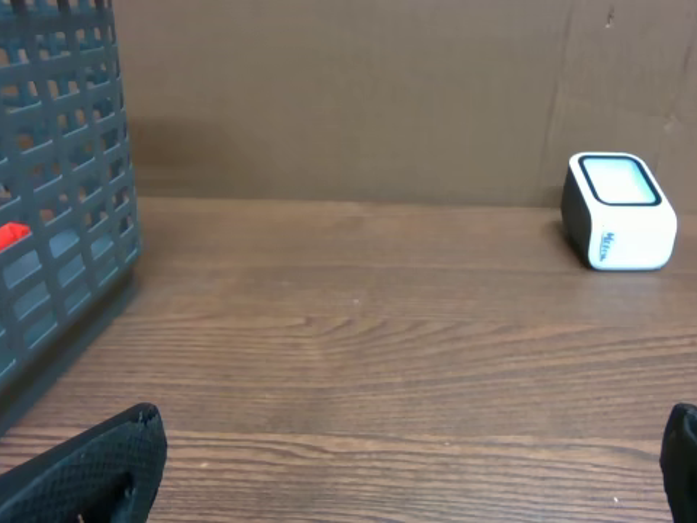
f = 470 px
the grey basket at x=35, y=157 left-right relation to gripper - left
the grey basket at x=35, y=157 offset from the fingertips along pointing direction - 20.0 cm
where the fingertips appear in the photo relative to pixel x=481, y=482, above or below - above
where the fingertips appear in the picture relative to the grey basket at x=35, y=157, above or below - below
